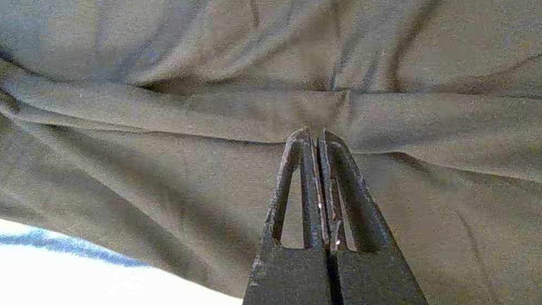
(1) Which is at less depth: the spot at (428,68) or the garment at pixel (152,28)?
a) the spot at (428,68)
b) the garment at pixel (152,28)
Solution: a
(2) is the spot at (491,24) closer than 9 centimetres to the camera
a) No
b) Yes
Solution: a
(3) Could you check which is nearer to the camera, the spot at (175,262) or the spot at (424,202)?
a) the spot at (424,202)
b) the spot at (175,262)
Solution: a
